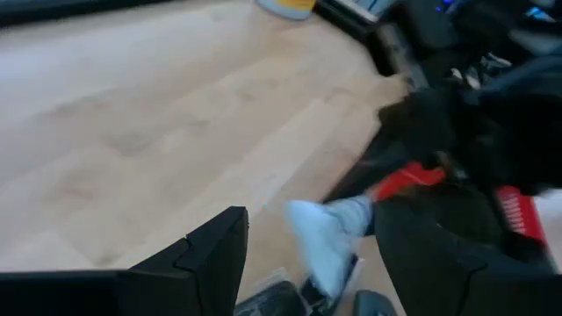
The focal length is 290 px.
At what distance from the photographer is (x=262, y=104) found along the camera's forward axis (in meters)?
0.334

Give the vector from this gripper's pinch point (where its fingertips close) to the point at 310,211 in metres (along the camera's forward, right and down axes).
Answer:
(0.034, 0.004, 0.006)

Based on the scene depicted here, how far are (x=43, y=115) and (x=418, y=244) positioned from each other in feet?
0.948

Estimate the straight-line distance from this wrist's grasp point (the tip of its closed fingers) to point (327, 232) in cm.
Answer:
4.1

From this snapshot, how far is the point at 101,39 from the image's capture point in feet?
1.020

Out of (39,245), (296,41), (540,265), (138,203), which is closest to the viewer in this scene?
(540,265)

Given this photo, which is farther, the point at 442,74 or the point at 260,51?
the point at 260,51

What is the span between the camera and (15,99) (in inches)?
9.17

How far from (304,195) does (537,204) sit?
1.194ft

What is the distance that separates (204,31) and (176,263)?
39.6 centimetres

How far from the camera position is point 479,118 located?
0.496 ft

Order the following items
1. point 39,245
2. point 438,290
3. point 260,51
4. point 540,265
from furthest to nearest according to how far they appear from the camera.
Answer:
point 260,51, point 39,245, point 540,265, point 438,290

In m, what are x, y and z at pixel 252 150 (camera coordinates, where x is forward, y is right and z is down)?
(0.285, -0.031, -0.011)

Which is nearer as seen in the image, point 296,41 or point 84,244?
point 84,244

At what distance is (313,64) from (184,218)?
0.311 meters

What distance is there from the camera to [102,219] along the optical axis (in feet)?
0.652

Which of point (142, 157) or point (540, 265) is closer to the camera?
point (540, 265)

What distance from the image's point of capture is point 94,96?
0.860 feet

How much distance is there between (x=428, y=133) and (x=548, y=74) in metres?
0.068

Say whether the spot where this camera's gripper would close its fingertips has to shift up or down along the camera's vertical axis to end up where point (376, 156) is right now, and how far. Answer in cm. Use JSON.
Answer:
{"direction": "up", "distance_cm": 2.2}

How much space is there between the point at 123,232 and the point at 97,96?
0.142m

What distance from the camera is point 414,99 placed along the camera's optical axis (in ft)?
0.478

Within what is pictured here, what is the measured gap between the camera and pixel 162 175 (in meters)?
0.236

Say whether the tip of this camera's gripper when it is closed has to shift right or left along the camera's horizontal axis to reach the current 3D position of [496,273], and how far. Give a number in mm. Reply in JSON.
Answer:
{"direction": "right", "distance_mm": 33}

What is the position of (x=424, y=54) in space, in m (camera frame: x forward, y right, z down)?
(0.158, 0.079, -0.060)

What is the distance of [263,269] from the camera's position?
215mm

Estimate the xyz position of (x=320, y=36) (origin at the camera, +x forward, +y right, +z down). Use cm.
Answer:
(50.4, 6.7, -22.3)
